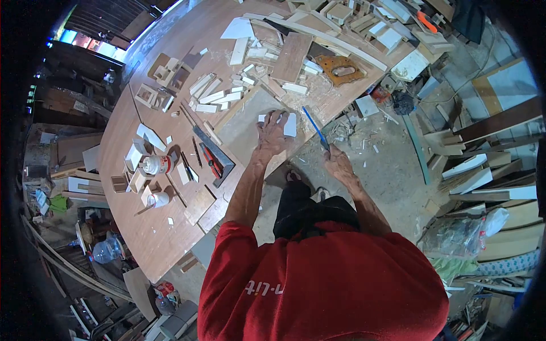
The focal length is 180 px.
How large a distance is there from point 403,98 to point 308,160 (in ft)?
3.307

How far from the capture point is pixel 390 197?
123.4cm

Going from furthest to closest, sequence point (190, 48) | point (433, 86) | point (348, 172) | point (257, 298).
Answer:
1. point (433, 86)
2. point (190, 48)
3. point (348, 172)
4. point (257, 298)

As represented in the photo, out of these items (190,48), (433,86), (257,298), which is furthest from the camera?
(433,86)

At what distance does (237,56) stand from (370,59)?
51.2cm

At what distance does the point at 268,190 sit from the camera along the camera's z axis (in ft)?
4.502

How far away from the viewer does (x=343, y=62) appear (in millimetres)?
477

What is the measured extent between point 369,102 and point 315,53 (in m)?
0.830

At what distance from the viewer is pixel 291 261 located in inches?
10.09

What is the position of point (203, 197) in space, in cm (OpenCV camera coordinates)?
(-31.1, 8.3, 63.3)

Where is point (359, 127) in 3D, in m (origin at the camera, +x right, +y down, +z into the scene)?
(0.584, -0.377, 1.211)

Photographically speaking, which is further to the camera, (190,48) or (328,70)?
(190,48)

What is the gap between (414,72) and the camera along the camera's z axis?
46.5 centimetres

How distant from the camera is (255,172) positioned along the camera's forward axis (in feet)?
1.408

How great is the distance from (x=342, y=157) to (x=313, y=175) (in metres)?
0.860

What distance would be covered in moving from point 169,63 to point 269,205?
3.945ft

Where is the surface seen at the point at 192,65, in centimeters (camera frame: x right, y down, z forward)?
(-43.0, -53.4, 63.2)

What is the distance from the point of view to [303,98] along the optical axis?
54.9cm

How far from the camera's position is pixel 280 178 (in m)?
1.367

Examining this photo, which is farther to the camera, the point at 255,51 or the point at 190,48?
the point at 190,48

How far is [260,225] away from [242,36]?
1.311 m

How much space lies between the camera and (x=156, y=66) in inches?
20.19
